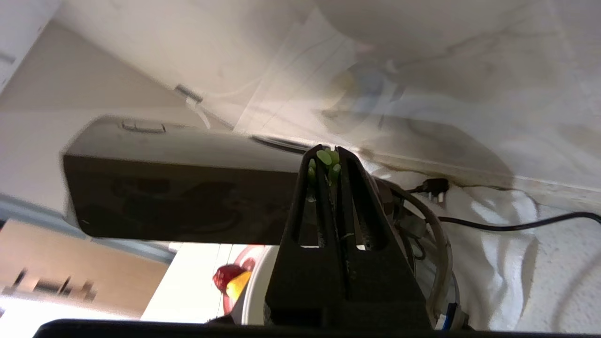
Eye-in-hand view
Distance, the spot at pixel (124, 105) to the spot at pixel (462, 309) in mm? 1140 mm
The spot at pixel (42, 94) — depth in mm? 970 mm
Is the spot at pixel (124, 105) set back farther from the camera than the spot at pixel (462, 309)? Yes
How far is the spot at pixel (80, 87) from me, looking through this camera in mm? 1003 mm
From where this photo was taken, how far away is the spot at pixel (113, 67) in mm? 1028 mm
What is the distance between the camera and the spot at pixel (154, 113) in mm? 1097 mm
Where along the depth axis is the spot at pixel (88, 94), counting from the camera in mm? 1014 mm
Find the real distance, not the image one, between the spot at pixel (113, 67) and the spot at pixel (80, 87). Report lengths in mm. 124 mm
